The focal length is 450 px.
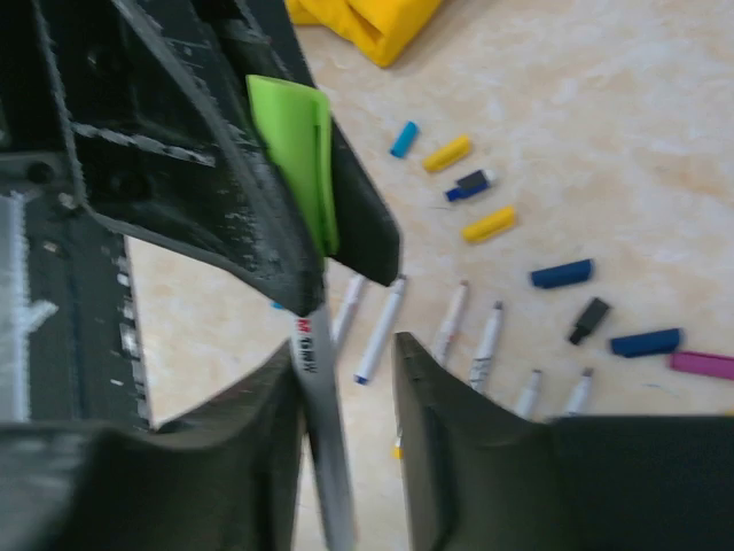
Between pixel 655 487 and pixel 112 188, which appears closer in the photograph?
pixel 655 487

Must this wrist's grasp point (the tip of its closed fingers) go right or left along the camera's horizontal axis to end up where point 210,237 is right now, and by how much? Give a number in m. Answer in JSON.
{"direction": "left", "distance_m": 0.031}

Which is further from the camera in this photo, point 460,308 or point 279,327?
point 279,327

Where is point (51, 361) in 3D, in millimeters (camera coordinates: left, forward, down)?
(291, 410, 75)

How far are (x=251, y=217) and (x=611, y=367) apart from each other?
0.282 meters

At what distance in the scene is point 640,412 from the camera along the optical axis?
279 mm

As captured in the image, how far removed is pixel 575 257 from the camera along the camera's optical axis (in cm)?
31.8

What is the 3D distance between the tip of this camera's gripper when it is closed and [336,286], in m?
0.213

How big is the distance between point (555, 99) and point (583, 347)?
7.86 inches

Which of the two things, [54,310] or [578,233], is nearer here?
[578,233]

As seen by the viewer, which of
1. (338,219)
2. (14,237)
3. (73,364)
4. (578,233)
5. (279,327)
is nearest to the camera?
(338,219)

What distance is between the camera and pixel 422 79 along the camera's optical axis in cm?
39.9

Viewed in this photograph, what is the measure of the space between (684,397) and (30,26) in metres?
0.352

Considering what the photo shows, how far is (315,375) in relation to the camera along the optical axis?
0.348 ft

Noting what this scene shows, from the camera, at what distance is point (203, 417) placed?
0.262 feet

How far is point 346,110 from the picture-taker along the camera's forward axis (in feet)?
1.351

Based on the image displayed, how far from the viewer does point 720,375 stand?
0.266m

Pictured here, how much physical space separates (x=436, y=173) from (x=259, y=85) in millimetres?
301

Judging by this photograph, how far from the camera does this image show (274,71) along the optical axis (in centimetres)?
9.2

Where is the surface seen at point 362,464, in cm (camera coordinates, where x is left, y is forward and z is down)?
(0.3, 31.4, 13.0)

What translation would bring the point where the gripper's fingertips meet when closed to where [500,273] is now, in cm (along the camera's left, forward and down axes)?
(-10.2, 18.0, -2.4)

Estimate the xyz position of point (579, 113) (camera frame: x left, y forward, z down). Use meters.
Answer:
(-0.167, 0.350, -0.130)

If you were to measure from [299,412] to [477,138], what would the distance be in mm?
333

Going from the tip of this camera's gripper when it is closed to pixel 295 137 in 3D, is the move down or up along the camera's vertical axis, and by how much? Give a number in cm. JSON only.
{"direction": "up", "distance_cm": 4.6}

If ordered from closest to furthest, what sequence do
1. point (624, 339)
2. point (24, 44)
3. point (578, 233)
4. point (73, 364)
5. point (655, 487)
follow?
point (655, 487) < point (24, 44) < point (624, 339) < point (578, 233) < point (73, 364)

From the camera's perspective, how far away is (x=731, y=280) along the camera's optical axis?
287 mm
